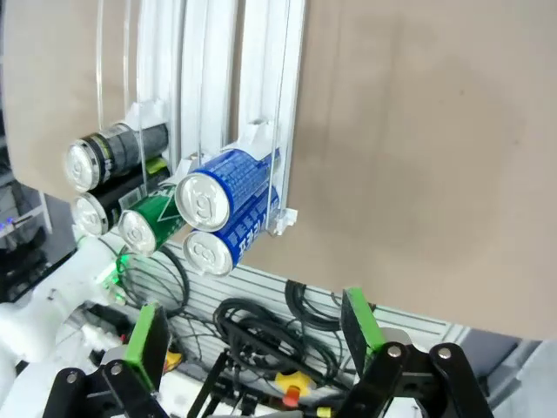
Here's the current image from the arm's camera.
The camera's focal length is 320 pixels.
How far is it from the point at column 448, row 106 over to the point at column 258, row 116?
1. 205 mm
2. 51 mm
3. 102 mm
1
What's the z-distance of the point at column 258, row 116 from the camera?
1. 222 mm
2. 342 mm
2
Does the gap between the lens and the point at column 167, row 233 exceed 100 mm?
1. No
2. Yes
2
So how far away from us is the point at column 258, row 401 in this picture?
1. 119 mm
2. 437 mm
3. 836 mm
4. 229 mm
3
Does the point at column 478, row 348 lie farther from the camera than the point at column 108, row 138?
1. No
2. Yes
2
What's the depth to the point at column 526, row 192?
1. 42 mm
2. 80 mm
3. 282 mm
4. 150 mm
3
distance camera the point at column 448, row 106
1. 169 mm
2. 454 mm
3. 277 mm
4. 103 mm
3
